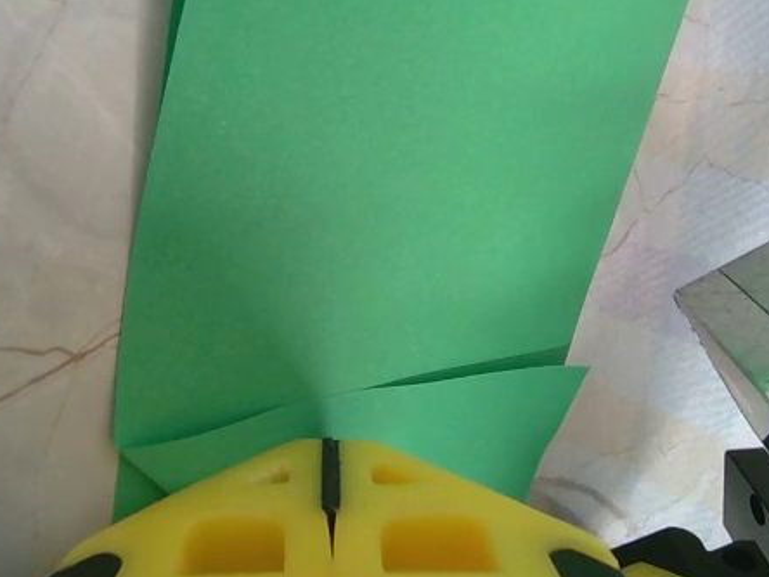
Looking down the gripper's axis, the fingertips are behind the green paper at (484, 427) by 27 millimetres.
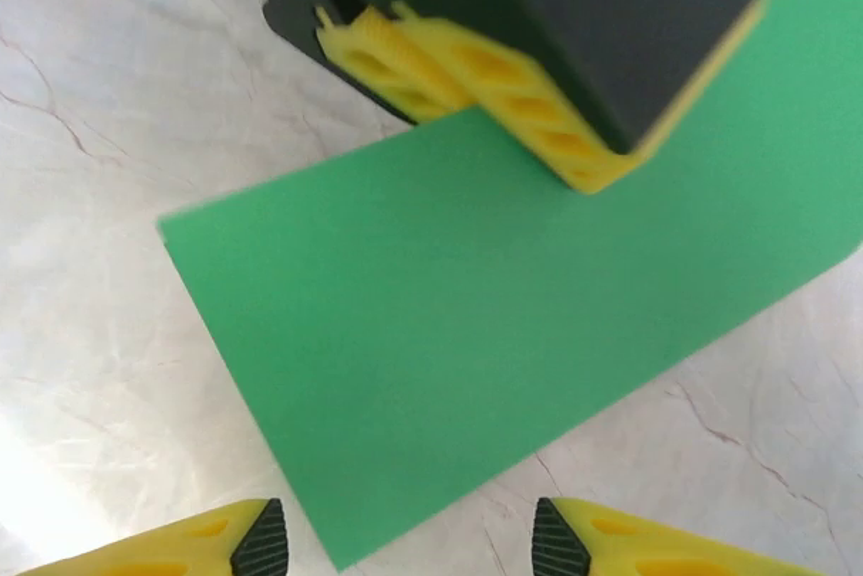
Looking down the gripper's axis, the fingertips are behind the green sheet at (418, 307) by 33 millimetres.
